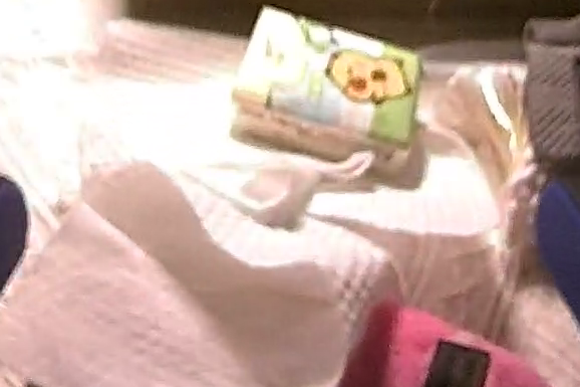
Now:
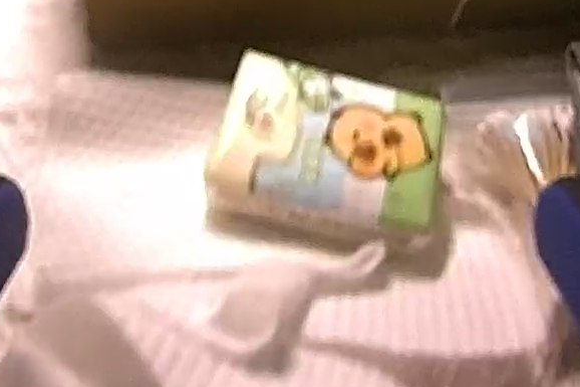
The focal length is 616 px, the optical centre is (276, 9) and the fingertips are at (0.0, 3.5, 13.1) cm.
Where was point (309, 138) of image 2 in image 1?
[313, 70]
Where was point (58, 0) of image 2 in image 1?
out of view
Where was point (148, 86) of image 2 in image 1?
[182, 35]
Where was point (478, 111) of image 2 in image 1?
[449, 68]
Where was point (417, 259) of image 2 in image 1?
[398, 175]
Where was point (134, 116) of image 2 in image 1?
[171, 56]
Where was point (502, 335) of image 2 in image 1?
[466, 223]
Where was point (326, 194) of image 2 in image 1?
[327, 112]
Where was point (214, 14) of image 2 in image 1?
out of view
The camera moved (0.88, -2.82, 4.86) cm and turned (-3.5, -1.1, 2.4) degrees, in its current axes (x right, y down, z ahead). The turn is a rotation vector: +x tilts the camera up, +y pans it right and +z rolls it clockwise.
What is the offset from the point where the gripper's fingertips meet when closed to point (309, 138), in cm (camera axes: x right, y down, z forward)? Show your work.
In image 1: (313, 70)
Lens distortion: small
With the camera's turn undone = (313, 70) rotated by (3.5, 1.1, -2.4) degrees = (326, 30)
Shift in y = 30 - 138 = -108 px
Pixels from centre = 30 - 9 = 21 px
Depth = (focal length * move down - pixels from centre * move ahead) / shift = (616 * (-2.82) - 21 * 4.86) / (-108) = (-1737.12 - 102.06) / (-108) = -1839.18 / (-108) = 17.0 cm
Right of the camera = (x - centre x) * depth / focal length = (309 - 276) * 17.0 / 616 = 0.9 cm
Down from the camera = (y - centre y) * depth / focal length = (138 - 9) * 17.0 / 616 = 3.6 cm
From the fingertips = (right, down, depth) - fingertips = (0.9, 3.6, 17.0) - (0.0, 3.5, 13.1) = (0.9, 0.1, 3.9) cm
If I closed now, would that point be between the fingertips? no
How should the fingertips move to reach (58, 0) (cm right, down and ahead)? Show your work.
In image 1: out of view, so can't triangulate
Depth ≈ 24.5 cm
Right of the camera ≈ -9.1 cm
Down from the camera ≈ -0.4 cm
From the fingertips = (right, down, depth) - fingertips = (-9.1, -0.4, 24.5) - (0.0, 3.5, 13.1) = (-9.1, -3.9, 11.4) cm
If I closed now, would that point be between the fingertips? no
